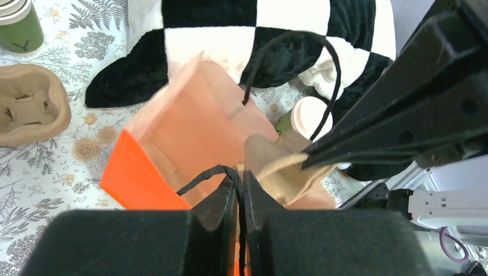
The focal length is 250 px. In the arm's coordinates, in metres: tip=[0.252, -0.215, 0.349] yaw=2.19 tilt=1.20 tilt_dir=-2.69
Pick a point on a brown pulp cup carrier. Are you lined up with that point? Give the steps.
Brown pulp cup carrier: pixel (34, 106)
Where the gripper would land, going straight down: (168, 199)
Offset right in the picture ≈ -0.213 m
Offset up in the picture ≈ 0.131 m
Picture right, in the arm's axes = (cos(yaw), sin(yaw)) = (cos(2.19), sin(2.19)) = (-0.580, 0.814)
Picture up, in the arm's axes = (-sin(yaw), cos(yaw)) = (-0.814, -0.580)
Move = offset right · picture right + offset up · picture up = -0.213 · (-0.580, 0.814) + 0.131 · (-0.814, -0.580) = (0.017, -0.249) m
Target = tip + move = (0.252, -0.215) + (0.017, -0.249) = (0.269, -0.464) m
Length of the move = √(0.017² + (-0.249)²) = 0.250 m
Lined up (within 0.02 m)? 0.250 ≥ 0.02, so no
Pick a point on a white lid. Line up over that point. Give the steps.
White lid: pixel (309, 109)
Where the gripper would land, going straight down: (168, 199)
Offset right in the picture ≈ 0.227 m
Offset up in the picture ≈ 0.166 m
Picture right, in the arm's axes = (cos(yaw), sin(yaw)) = (cos(2.19), sin(2.19)) = (-0.580, 0.814)
Picture up, in the arm's axes = (-sin(yaw), cos(yaw)) = (-0.814, -0.580)
Move = offset right · picture right + offset up · picture up = 0.227 · (-0.580, 0.814) + 0.166 · (-0.814, -0.580) = (-0.267, 0.088) m
Target = tip + move = (0.252, -0.215) + (-0.267, 0.088) = (-0.015, -0.127) m
Length of the move = √((-0.267)² + 0.088²) = 0.281 m
Lined up before moving (within 0.02 m)? 0.281 ≥ 0.02, so no
